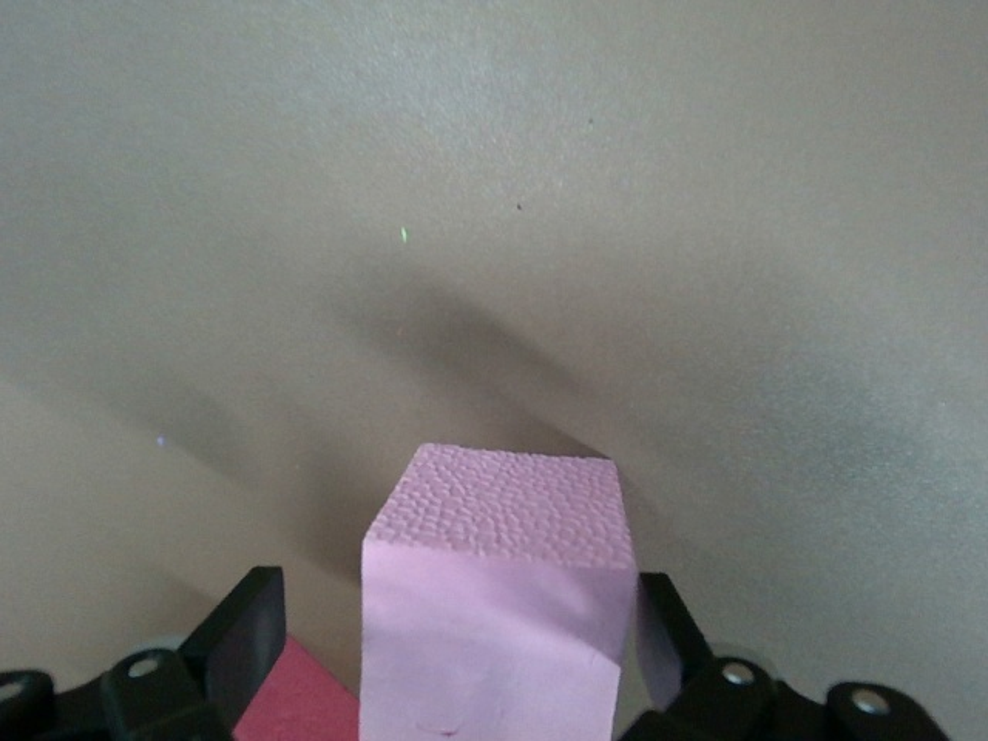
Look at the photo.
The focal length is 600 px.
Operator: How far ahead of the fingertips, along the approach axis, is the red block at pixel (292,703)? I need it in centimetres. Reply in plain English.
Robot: The approach depth from the fingertips to the red block at pixel (292,703) is about 2.5 centimetres.
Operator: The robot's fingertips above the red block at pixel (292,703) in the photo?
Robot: Yes.
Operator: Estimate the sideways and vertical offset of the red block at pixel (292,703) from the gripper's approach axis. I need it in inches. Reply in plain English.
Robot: To center the red block at pixel (292,703) on the tool axis, the gripper moves 2.2 inches to the left and 1.8 inches down.
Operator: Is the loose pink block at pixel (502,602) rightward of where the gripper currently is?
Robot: Yes.
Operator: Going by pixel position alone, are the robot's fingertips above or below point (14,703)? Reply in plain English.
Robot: The robot's fingertips appear above point (14,703) in the 2D image.
